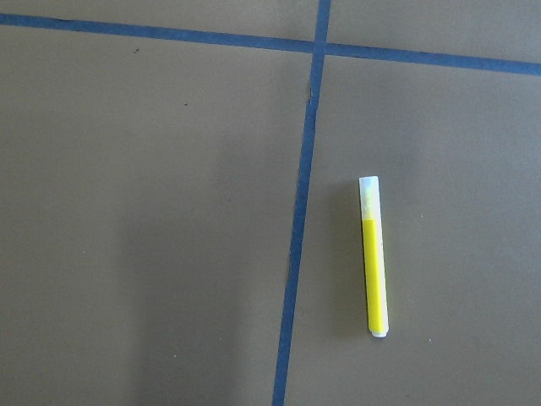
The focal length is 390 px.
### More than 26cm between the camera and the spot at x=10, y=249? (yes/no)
yes

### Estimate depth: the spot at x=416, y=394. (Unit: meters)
0.331m

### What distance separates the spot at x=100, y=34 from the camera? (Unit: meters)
0.348m

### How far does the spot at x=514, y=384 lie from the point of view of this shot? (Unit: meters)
0.327m

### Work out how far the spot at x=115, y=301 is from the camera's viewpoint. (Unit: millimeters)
344mm

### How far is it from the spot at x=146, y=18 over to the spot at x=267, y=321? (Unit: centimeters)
28.7cm

